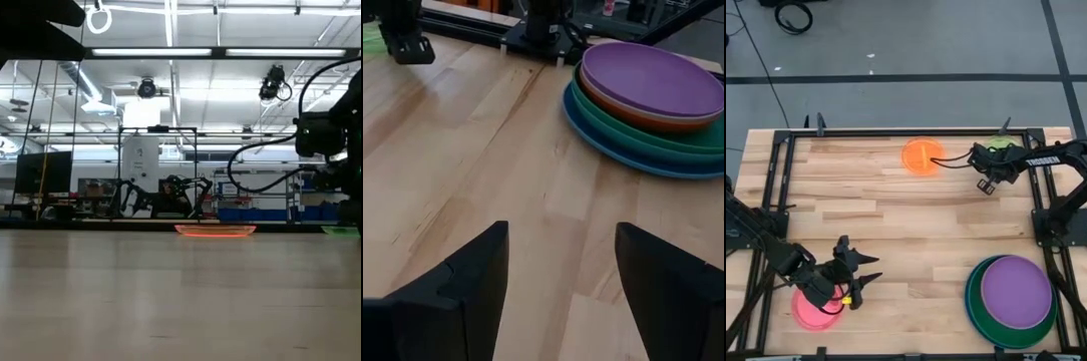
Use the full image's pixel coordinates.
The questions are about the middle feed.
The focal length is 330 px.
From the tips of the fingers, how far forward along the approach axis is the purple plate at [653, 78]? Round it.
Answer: 36 cm.
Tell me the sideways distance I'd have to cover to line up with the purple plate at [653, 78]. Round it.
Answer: 14 cm right.
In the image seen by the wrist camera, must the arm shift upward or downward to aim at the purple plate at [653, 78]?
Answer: Up.
